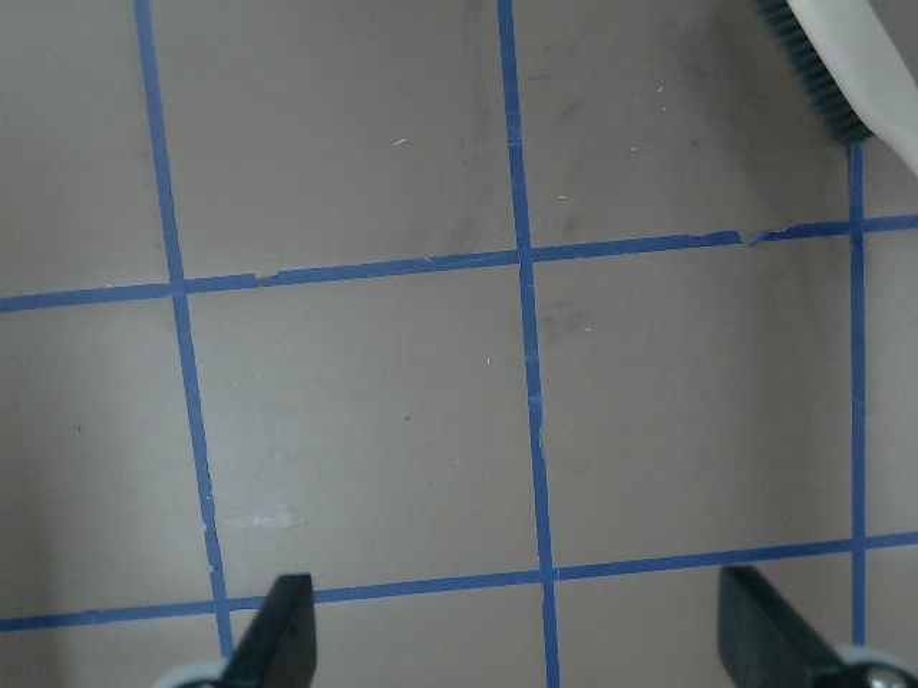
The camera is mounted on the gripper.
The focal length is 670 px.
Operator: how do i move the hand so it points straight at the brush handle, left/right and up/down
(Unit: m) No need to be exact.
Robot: 0.22 m to the right, then 0.22 m up
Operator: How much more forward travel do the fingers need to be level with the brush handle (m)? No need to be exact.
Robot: approximately 0.27 m
